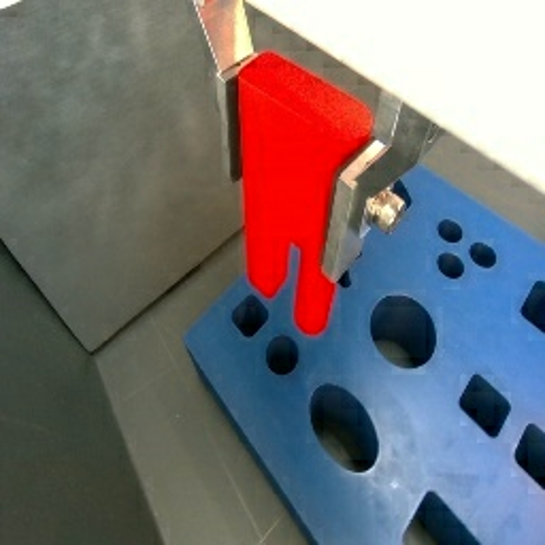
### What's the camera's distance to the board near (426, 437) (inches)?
Looks like 7.5 in.

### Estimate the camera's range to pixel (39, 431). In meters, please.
0.190 m from the camera.

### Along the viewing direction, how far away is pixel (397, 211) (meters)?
Roughly 0.103 m.

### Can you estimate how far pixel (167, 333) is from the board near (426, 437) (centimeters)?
roughly 21.3 cm

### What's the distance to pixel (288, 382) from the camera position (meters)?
That's 0.215 m.

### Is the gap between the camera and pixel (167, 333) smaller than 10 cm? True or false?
false

